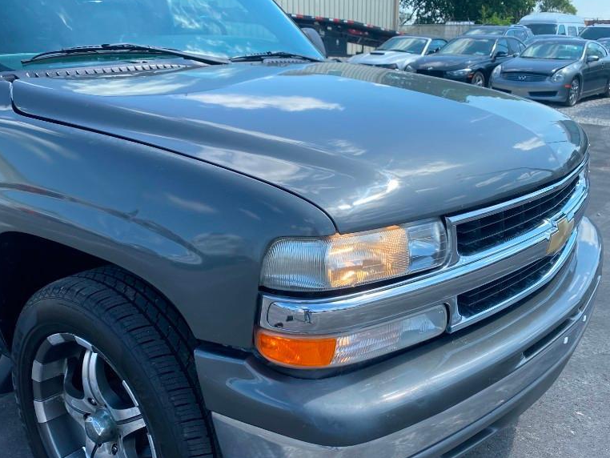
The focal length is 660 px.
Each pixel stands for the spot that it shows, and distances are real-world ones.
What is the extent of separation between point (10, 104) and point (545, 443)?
240 cm

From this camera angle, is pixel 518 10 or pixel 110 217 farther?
pixel 518 10

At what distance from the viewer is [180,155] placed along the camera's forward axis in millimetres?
1802

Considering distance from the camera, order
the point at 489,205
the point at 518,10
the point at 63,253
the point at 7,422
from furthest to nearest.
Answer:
1. the point at 518,10
2. the point at 7,422
3. the point at 63,253
4. the point at 489,205

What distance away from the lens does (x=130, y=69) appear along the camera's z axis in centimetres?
262

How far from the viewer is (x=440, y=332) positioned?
1.80 metres

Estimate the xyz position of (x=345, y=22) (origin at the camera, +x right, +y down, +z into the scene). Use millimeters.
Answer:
(1047, -5296, 17208)

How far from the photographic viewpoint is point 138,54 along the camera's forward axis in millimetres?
2778

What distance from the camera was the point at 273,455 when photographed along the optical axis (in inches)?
64.4

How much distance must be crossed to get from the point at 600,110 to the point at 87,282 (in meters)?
14.3

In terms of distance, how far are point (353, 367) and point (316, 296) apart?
0.22 metres

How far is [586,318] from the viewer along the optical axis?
2.42 metres

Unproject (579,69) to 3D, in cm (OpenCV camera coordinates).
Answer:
(600, -348, 1437)

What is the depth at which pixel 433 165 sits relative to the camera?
6.10 feet

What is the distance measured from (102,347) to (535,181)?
55.1 inches

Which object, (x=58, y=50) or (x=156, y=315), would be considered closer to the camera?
(x=156, y=315)

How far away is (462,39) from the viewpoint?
16.4 metres

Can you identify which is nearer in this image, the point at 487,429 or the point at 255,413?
the point at 255,413

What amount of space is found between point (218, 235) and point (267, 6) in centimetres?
238

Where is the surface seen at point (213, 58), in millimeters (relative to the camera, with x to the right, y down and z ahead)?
(-401, -745, 2953)

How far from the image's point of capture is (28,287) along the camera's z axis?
247 cm

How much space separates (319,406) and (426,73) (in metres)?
13.7

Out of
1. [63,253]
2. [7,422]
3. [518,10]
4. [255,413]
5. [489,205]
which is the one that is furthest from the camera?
[518,10]
